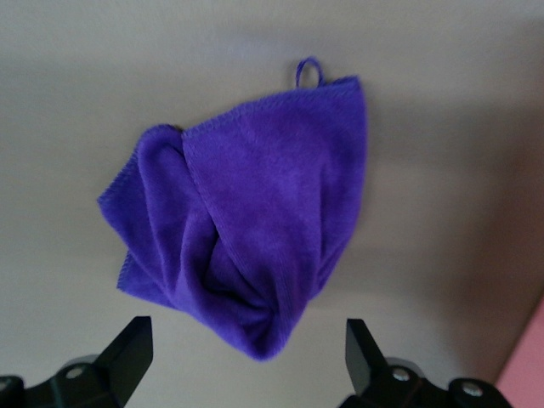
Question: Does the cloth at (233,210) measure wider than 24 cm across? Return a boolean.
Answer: False

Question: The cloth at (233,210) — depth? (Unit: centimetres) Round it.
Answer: 19 cm, roughly.

